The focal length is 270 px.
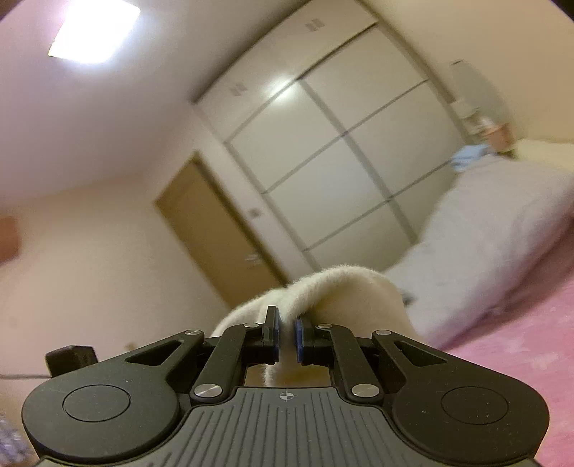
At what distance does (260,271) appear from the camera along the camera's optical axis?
2.516 m

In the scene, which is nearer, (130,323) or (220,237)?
(130,323)

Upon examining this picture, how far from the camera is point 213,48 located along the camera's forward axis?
1.822 m

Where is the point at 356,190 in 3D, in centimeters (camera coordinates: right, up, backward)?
(54.7, 47.1, -207.4)

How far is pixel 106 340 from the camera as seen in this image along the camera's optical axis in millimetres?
1681

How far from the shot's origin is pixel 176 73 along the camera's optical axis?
183.8 centimetres

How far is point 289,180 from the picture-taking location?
228.3 centimetres

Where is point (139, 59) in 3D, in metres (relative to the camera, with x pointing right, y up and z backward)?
(-1.152, 1.459, -1.418)

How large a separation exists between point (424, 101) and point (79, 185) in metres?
3.233

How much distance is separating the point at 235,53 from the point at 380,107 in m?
1.493

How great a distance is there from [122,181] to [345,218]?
2433mm

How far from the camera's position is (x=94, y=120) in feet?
5.246

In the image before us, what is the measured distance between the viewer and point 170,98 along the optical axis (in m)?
2.090

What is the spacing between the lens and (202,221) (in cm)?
261.9

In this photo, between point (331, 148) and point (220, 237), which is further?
point (220, 237)

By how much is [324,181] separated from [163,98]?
1717mm

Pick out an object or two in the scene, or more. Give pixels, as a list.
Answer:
- ceiling light [93,32]
- pink cover [520,345]
